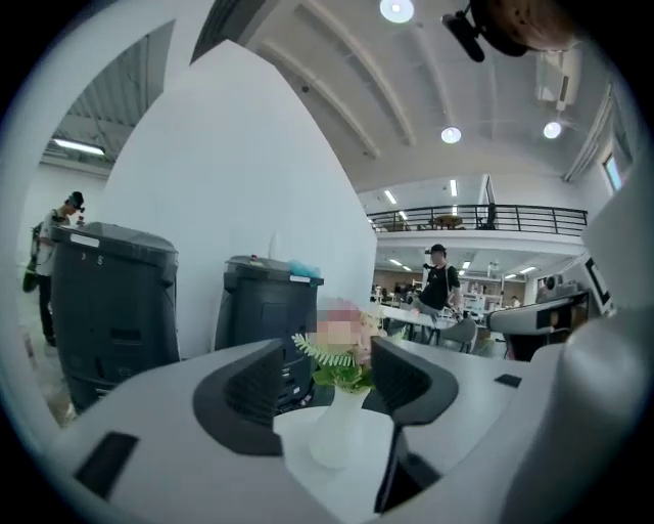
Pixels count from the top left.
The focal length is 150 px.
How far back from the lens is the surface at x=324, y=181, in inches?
79.6 in
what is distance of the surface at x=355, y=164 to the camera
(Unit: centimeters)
575.8 cm
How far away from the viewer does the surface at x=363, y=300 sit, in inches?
119.1 in
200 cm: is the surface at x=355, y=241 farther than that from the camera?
yes
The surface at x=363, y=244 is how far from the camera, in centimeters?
290.3 cm
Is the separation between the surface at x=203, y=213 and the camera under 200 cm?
yes
